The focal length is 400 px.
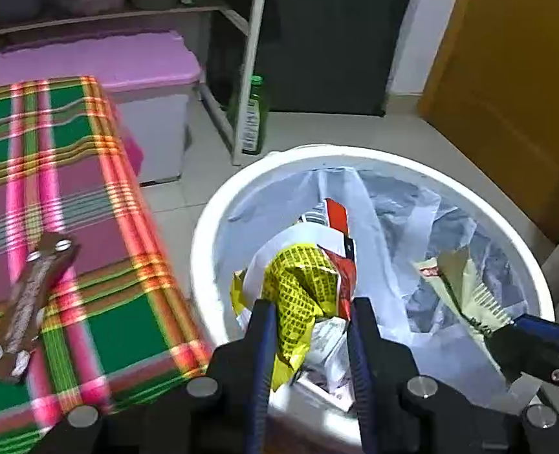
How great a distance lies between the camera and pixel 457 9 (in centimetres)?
124.5

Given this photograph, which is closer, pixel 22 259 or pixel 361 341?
pixel 361 341

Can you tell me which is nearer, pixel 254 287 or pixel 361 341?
pixel 361 341

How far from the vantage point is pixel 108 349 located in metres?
0.175

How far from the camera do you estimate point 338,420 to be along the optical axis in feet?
0.523

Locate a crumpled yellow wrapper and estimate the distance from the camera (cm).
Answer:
(298, 290), 11.7 cm

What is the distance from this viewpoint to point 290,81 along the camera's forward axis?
1.302 m

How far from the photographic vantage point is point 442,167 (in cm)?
131.5

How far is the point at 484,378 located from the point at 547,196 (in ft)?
3.790

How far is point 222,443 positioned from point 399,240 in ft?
0.984

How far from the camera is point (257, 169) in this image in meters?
0.282

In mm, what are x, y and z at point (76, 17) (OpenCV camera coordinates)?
(-545, -537, 842)

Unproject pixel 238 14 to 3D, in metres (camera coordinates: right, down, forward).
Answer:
(-0.117, -0.559, 0.945)

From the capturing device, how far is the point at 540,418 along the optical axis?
0.062 metres

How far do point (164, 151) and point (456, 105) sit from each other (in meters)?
1.106

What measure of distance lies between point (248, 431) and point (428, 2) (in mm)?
1554

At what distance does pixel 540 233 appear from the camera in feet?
3.763

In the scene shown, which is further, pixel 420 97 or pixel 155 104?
pixel 420 97
